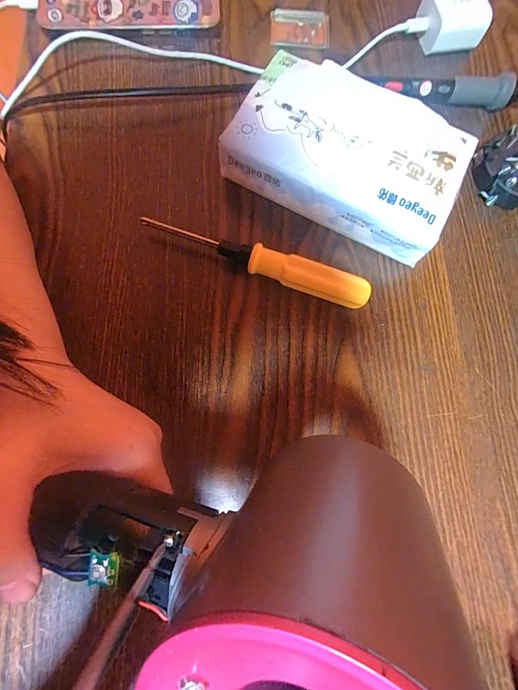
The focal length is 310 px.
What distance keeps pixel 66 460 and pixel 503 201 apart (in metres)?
0.313

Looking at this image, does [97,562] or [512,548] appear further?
[512,548]

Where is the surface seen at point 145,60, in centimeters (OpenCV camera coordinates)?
(-9.2, -23.0, 25.3)

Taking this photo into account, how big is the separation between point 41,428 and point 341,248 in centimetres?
20.4

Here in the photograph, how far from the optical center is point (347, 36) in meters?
0.264

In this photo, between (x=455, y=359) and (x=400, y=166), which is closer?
(x=400, y=166)

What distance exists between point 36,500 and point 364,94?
27.5 cm

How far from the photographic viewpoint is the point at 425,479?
0.638 ft

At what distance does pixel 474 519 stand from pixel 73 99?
394mm

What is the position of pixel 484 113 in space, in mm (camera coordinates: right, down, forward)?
(180, -184, 250)

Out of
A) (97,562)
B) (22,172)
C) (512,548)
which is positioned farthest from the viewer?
(22,172)

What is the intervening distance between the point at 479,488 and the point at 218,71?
1.189 ft

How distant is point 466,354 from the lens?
0.212 meters

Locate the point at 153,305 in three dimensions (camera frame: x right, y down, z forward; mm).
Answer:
(-72, -26, 212)

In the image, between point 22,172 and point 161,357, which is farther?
point 22,172

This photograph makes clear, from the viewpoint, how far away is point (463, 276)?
0.223 meters

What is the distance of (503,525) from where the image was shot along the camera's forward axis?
0.624 ft

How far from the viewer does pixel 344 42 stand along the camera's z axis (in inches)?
10.28

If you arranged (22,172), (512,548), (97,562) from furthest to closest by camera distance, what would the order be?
1. (22,172)
2. (512,548)
3. (97,562)

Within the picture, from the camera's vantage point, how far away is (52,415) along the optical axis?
0.419ft

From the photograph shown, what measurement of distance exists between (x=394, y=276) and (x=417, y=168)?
66 millimetres

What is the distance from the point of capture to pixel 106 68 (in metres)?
0.262

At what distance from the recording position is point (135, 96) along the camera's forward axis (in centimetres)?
23.8
